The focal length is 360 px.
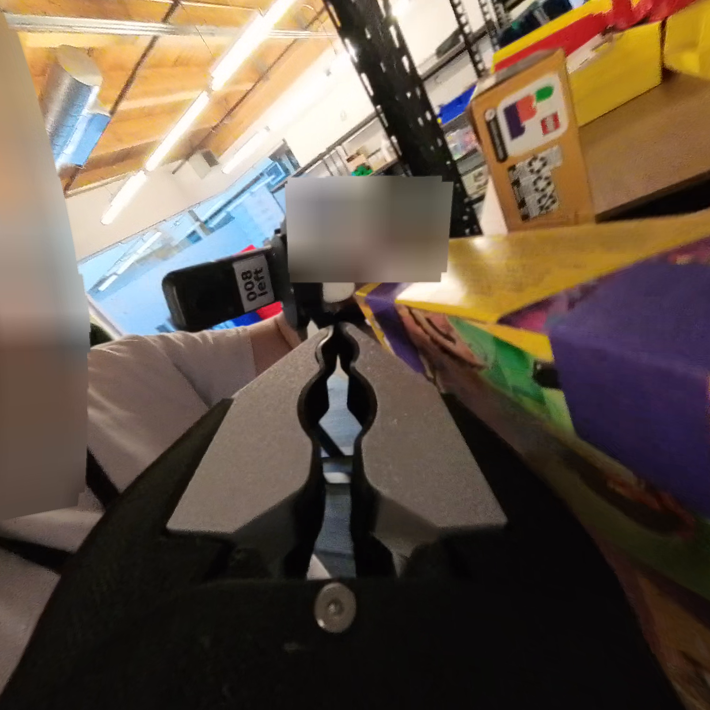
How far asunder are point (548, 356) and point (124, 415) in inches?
15.91

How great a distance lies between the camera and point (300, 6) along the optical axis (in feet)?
14.983

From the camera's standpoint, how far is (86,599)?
0.052 meters

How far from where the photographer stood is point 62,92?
2.327 meters

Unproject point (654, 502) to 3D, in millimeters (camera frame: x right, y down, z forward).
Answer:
(60, 30, 73)

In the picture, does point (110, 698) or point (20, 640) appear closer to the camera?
point (110, 698)

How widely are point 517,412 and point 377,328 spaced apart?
7.7 cm

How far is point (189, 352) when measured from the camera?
440mm

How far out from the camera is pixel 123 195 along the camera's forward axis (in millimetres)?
3968

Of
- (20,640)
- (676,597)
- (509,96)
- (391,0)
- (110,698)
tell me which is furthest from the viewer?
(391,0)

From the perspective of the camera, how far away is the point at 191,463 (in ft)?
0.247

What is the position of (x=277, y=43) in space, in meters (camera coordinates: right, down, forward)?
(-1.080, -4.285, 4.930)

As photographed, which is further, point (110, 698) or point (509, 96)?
point (509, 96)

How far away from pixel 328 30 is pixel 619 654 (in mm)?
6308

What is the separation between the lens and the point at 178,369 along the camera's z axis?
43.1 cm

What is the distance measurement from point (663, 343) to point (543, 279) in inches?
1.40

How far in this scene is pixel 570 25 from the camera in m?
1.010

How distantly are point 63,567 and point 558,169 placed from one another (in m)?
0.439

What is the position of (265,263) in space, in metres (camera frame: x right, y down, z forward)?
(-0.072, -0.073, 0.284)

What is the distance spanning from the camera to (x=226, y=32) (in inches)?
124.04

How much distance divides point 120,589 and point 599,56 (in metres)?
1.054

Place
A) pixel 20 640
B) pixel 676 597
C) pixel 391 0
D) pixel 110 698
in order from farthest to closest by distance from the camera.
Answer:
pixel 391 0 > pixel 20 640 > pixel 676 597 > pixel 110 698

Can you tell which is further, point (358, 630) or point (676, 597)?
point (676, 597)
